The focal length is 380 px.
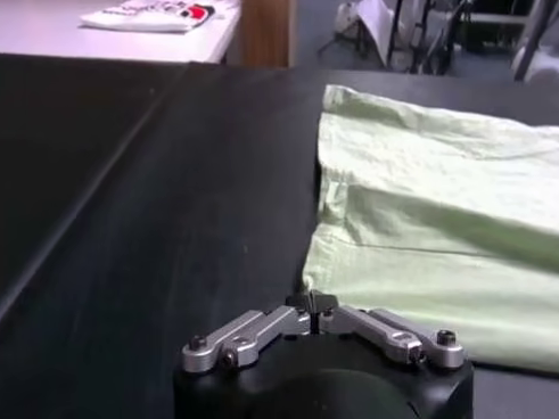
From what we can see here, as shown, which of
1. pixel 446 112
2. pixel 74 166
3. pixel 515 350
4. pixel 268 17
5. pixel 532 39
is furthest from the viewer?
pixel 532 39

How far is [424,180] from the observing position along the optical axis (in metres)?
0.320

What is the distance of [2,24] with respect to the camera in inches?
27.10

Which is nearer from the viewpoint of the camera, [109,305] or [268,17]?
[109,305]

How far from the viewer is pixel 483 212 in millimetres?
279

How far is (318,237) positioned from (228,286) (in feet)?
0.240

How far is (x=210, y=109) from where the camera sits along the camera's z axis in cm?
43.0

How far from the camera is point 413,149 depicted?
0.363 m

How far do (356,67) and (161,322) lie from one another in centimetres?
301.9

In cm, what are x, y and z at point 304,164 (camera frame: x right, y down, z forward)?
(2.4, -4.2, 34.8)

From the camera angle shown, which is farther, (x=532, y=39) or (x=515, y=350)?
(x=532, y=39)

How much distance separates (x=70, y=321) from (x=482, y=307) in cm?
25.8

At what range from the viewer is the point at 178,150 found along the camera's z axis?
0.359 m

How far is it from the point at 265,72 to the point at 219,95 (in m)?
0.096

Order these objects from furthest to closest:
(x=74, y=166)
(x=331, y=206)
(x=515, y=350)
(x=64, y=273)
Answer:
(x=74, y=166)
(x=331, y=206)
(x=64, y=273)
(x=515, y=350)

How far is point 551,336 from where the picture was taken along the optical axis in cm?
22.1

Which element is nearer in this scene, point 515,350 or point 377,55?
point 515,350

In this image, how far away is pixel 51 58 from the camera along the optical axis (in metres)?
0.546

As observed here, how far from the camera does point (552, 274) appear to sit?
0.260 metres

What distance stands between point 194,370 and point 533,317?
22.6 cm

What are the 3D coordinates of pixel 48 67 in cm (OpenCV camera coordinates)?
(-31.3, -19.2, 51.9)

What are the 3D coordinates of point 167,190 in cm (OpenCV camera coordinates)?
(-9.1, -1.5, 31.0)

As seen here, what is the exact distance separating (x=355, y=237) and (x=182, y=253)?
0.122m
